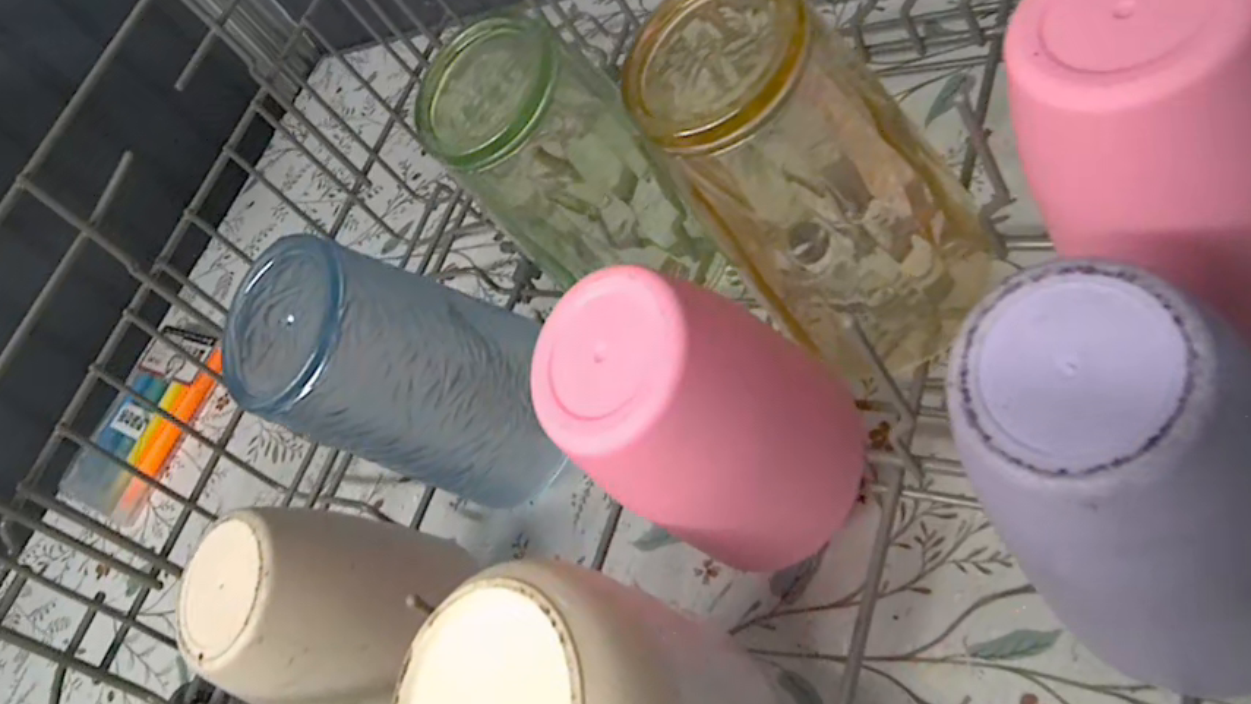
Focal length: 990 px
Once the picture is given a quarter turn to the right, is the beige cup seen at x=310, y=592 positioned higher or lower than the pink cup seen at x=691, y=409?
higher
If a sideways scanning beam hits the beige cup seen at x=310, y=592 after the pink cup seen at x=691, y=409, is it travelling toward the right or left?
left
